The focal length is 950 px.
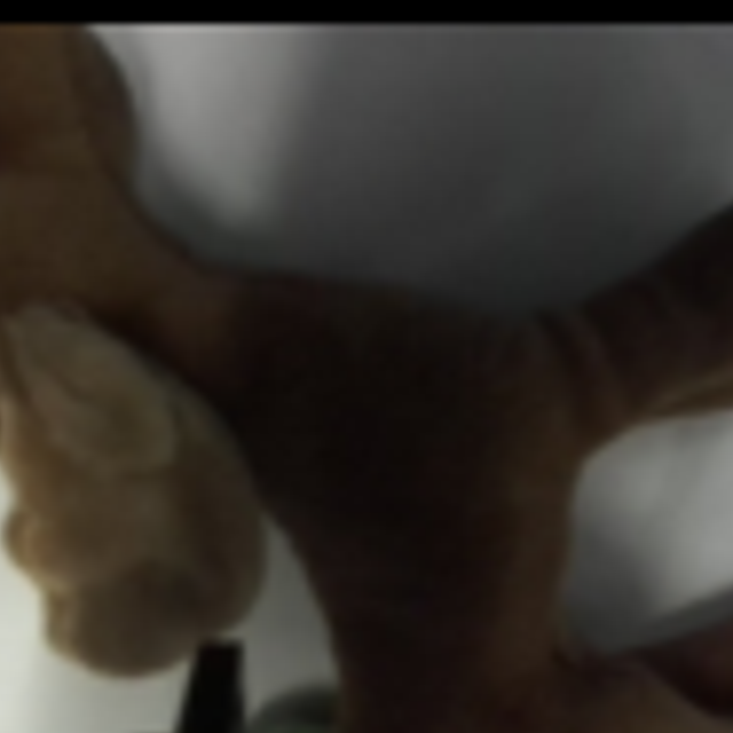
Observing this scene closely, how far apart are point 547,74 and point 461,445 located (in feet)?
0.28

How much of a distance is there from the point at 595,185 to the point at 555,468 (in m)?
0.07

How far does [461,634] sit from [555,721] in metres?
0.02

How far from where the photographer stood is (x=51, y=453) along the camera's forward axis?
0.14m

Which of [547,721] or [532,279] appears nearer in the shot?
[547,721]

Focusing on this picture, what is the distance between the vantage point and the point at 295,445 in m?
0.16

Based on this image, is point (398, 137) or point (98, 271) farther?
point (398, 137)

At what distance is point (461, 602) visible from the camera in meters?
0.16

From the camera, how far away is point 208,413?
0.496 ft

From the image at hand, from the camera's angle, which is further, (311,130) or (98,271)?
(311,130)

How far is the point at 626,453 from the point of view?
212 mm

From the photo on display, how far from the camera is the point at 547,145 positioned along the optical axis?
7.99 inches

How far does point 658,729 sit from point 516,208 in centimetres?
10.6

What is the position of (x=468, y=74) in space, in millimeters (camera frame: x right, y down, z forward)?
(20, -56, 200)

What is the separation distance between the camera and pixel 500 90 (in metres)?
0.20

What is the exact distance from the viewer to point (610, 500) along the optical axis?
213mm

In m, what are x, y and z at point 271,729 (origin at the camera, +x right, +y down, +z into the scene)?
(-0.022, 0.083, 0.208)

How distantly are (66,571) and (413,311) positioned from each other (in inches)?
2.81

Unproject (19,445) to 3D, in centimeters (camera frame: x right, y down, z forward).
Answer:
(-5.3, 1.2, 14.3)

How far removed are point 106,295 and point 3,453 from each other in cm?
2.9

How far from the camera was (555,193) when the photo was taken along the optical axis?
0.669 feet
